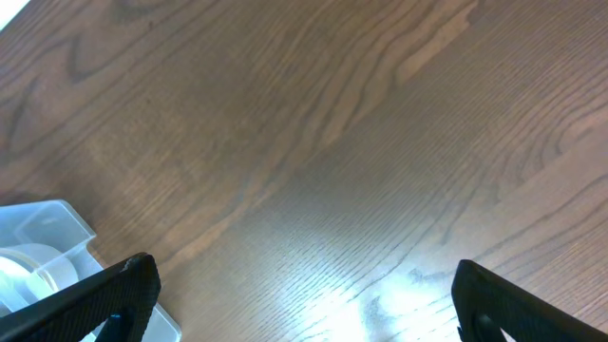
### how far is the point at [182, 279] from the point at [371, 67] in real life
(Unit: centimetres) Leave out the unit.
34.2

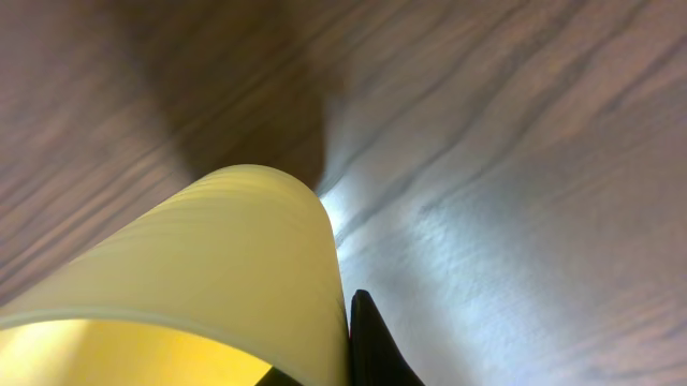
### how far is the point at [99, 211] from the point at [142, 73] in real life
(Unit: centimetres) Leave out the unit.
6.6

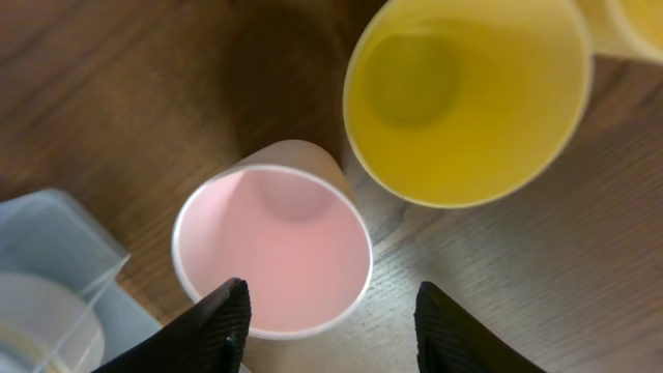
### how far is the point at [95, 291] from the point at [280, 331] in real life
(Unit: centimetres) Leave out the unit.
15.8

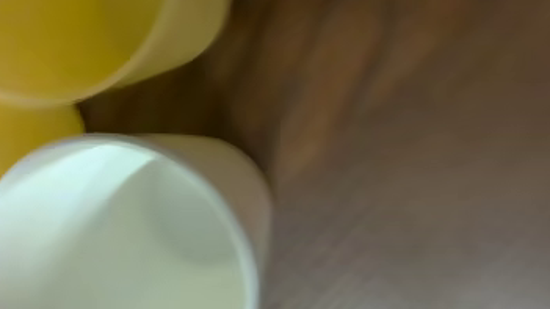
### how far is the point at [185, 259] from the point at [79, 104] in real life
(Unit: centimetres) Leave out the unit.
7.7

